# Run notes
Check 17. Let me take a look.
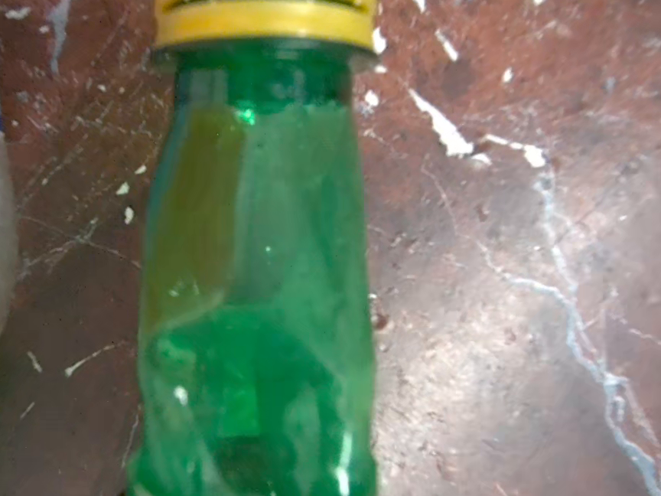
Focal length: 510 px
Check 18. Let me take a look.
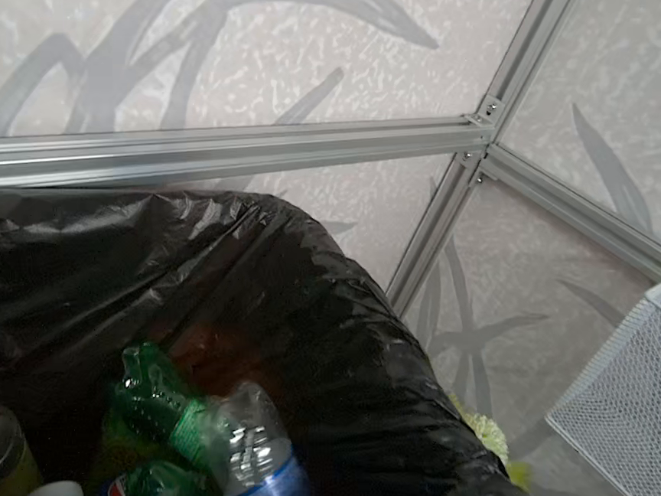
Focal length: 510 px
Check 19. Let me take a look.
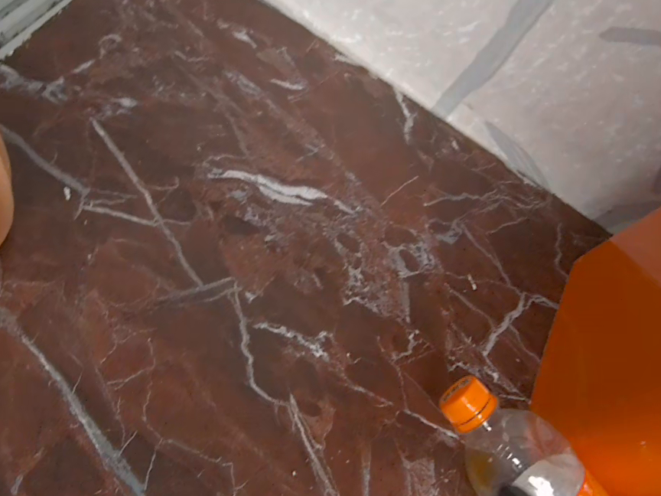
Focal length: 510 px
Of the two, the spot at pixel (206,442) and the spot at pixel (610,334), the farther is the spot at pixel (610,334).
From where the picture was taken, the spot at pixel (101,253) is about thirty-one centimetres away.
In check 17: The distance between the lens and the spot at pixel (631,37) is thirteen centimetres.
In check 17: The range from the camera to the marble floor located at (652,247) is fourteen centimetres.
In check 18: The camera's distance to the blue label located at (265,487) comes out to thirty-one centimetres.
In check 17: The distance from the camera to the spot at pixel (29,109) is eleven centimetres.
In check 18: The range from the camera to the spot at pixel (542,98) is sixty-eight centimetres.
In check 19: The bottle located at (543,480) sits thirty-three centimetres from the camera.
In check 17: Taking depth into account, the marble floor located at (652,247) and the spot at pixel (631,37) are five centimetres apart.
